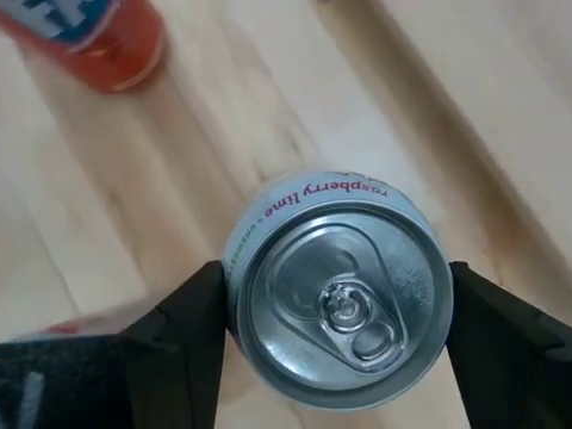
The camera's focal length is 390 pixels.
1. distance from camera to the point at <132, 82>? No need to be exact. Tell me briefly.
Depth: 233 mm.
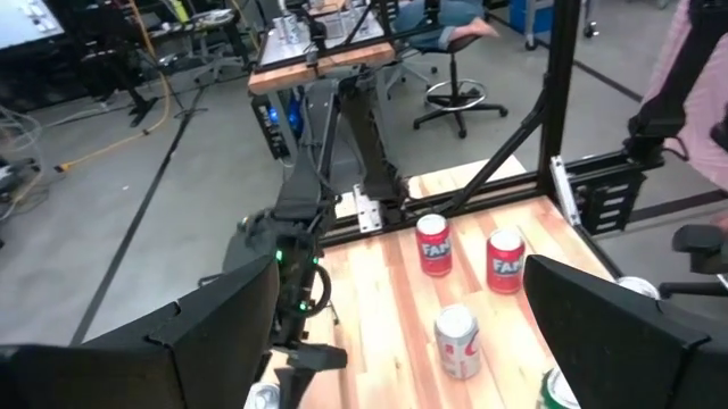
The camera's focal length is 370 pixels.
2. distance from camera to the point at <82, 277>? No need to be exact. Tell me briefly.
Depth: 2008 mm.
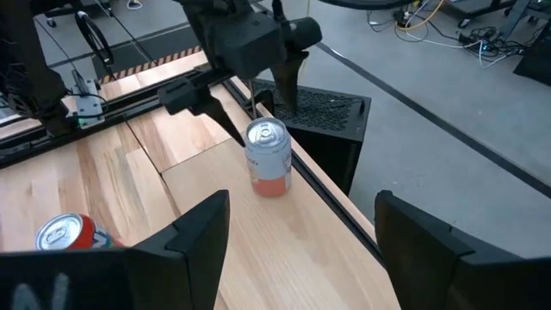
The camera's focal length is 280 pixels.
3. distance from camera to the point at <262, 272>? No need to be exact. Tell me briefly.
Depth: 378 mm.
